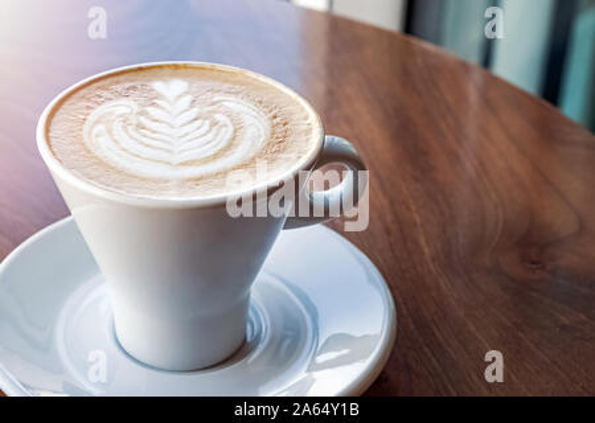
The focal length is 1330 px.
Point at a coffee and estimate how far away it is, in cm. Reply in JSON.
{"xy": [181, 130], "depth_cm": 44.9}
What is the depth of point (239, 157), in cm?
44.2
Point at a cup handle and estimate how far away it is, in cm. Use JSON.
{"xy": [335, 193], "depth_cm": 47.5}
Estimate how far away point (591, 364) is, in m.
0.47
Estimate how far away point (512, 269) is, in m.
0.51
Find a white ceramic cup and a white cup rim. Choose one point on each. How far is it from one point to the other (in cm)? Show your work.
White ceramic cup: at (185, 253), depth ≈ 42.3 cm
White cup rim: at (168, 201), depth ≈ 40.6 cm
Gap across the image ≈ 1.7 cm
Depth gap = 42.3 − 40.6 = 1.7 cm
Distance = √(gap across the image² + depth gap²) = √(1.7² + 1.7²) = 2.4 cm
